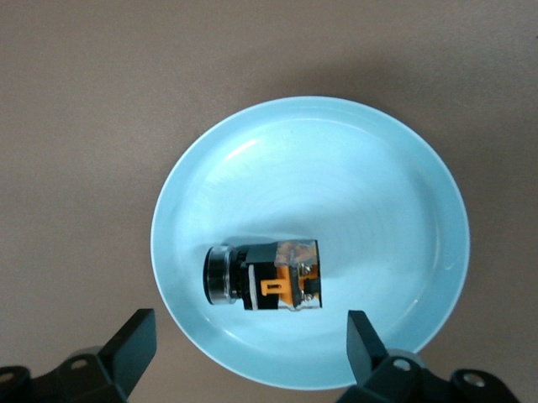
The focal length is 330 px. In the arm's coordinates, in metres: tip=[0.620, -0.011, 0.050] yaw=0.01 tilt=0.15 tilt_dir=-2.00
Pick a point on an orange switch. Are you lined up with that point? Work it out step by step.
Orange switch: pixel (266, 285)
Spot straight below the gripper: (255, 310)
Offset right in the picture ≈ 0.006 m
Offset up in the picture ≈ 0.015 m
Picture right, in the arm's axes = (cos(yaw), sin(yaw)) = (cos(0.01), sin(0.01)) = (1.000, 0.010)
Picture up, in the arm's axes = (-sin(yaw), cos(yaw)) = (-0.010, 1.000)
Move = offset right · picture right + offset up · picture up = 0.006 · (1.000, 0.010) + 0.015 · (-0.010, 1.000) = (0.006, 0.015) m
Target = tip + move = (0.620, -0.011) + (0.006, 0.015) = (0.626, 0.004) m
Length of the move = √(0.006² + 0.015²) = 0.016 m
Lined up (within 0.02 m)? 0.016 < 0.02, so yes
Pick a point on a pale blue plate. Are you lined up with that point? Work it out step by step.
Pale blue plate: pixel (403, 176)
Spot straight below the gripper: (255, 310)
Offset right in the picture ≈ 0.084 m
Offset up in the picture ≈ 0.070 m
Picture right, in the arm's axes = (cos(yaw), sin(yaw)) = (cos(0.01), sin(0.01)) = (1.000, 0.010)
Picture up, in the arm's axes = (-sin(yaw), cos(yaw)) = (-0.010, 1.000)
Move = offset right · picture right + offset up · picture up = 0.084 · (1.000, 0.010) + 0.070 · (-0.010, 1.000) = (0.083, 0.071) m
Target = tip + move = (0.620, -0.011) + (0.083, 0.071) = (0.703, 0.060) m
Length of the move = √(0.083² + 0.071²) = 0.109 m
Lined up (within 0.02 m)? 0.109 ≥ 0.02, so no
